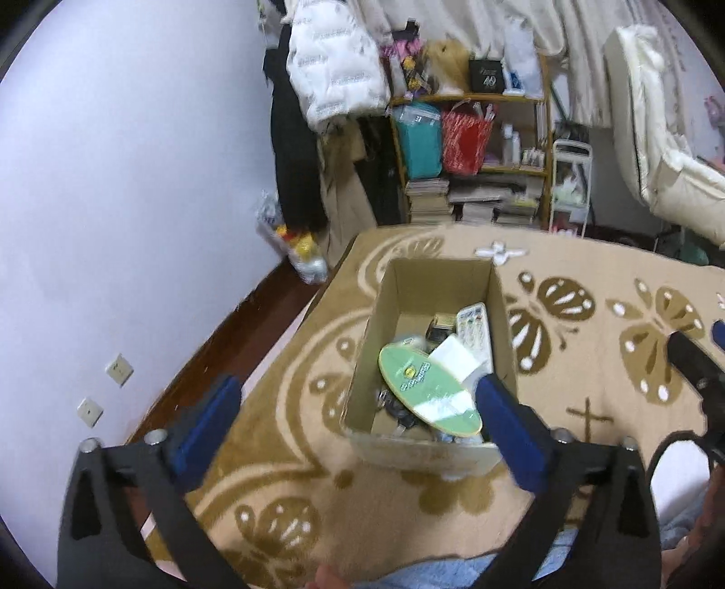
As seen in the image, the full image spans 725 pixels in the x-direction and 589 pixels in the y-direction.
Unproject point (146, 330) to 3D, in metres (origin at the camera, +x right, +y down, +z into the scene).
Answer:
(-0.771, 0.125, 0.792)

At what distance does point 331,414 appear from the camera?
0.343m

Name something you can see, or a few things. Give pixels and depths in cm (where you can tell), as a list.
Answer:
- white box (456, 358): 29.0 cm
- open cardboard box (410, 290): 40.5 cm
- tan butterfly blanket (589, 363): 29.1 cm
- pale wall (113, 181)
- dark wooden floor (218, 345): 109.0 cm

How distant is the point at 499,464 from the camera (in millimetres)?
236

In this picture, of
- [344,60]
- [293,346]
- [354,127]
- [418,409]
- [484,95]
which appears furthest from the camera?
[354,127]

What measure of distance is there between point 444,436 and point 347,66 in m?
1.019

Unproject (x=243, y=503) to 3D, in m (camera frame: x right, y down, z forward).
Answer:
(-0.142, 0.254, 0.250)

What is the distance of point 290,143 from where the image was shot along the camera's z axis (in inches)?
38.39

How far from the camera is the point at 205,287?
102.9cm

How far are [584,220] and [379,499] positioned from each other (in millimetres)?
1361

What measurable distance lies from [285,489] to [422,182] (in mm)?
1200

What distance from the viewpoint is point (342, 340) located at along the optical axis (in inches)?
17.52

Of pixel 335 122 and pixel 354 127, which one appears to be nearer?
pixel 335 122

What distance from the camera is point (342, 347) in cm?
43.3

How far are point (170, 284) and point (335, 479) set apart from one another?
0.944 metres

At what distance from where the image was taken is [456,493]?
8.84 inches

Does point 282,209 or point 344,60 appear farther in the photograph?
point 282,209

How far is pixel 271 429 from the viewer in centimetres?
33.6
